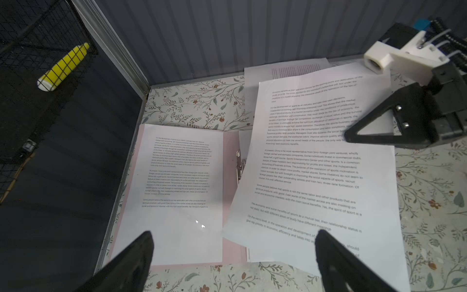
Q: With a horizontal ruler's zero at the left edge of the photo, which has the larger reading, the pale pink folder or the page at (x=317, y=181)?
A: the page
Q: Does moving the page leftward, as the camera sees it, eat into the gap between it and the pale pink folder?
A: yes
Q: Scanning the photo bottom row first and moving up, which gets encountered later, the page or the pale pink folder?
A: the page
